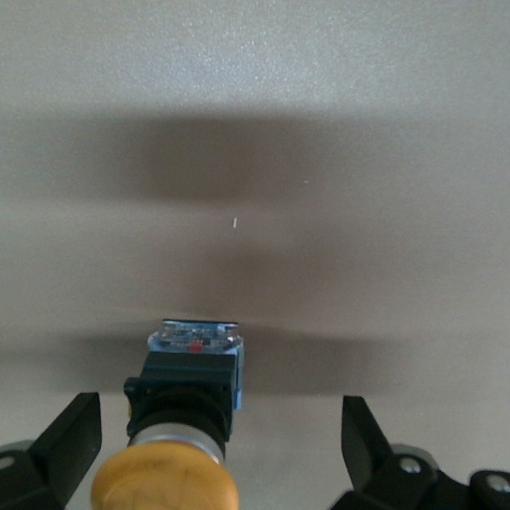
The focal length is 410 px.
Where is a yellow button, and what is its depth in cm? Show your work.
Pixel: (166, 490)
Edge pixels: (96, 474), (230, 474)
Span in pixels = 230 - 96 = 134 px
True span ≈ 3.3 cm
Distance = focal length * true span / span in pixels = 410 * 3.3 / 134 = 10.1 cm
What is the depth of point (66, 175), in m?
0.152
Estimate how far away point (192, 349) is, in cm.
15.2
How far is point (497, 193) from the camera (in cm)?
15.6
